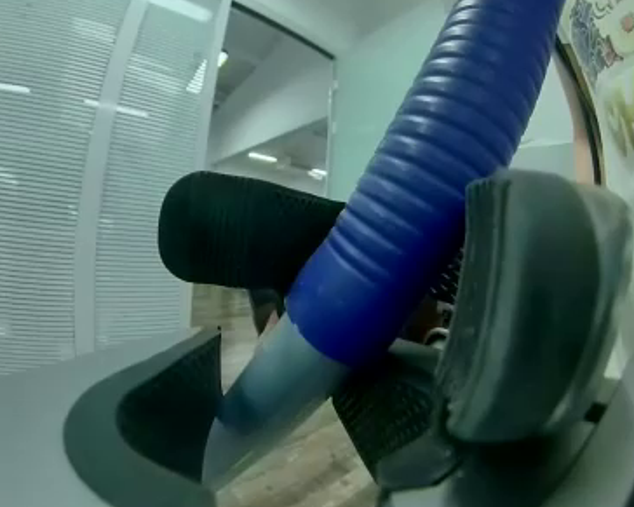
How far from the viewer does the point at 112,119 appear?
2.717 feet

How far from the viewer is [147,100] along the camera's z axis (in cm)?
91.0

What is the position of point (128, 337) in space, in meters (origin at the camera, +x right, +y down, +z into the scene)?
(-0.854, 0.432, 1.045)

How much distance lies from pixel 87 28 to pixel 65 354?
1.52 m

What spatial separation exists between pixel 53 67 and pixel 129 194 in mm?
695

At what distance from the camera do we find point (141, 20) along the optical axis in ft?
2.54

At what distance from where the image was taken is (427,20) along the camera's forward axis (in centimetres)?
111.2

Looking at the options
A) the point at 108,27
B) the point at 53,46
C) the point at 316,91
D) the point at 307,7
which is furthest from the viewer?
the point at 316,91

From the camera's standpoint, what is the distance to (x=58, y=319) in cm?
82.8

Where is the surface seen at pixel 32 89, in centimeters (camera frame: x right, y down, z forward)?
(-116.4, -62.6, 55.8)

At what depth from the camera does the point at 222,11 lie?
40.41 inches

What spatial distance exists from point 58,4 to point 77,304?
141.6cm

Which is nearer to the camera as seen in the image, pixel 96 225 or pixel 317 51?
pixel 96 225

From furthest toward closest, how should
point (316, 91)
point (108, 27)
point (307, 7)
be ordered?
point (316, 91), point (307, 7), point (108, 27)

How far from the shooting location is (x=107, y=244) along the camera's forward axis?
0.93m

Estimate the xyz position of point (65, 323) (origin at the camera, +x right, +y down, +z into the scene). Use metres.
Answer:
(-1.064, 0.368, 0.851)

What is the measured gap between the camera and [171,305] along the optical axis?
116.8cm

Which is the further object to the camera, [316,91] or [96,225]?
[316,91]

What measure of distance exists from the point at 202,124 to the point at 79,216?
0.73 m

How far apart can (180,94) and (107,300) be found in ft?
3.43

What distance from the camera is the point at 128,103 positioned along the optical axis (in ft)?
2.81

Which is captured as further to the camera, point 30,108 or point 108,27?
point 108,27

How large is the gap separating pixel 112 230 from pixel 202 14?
1.25 m
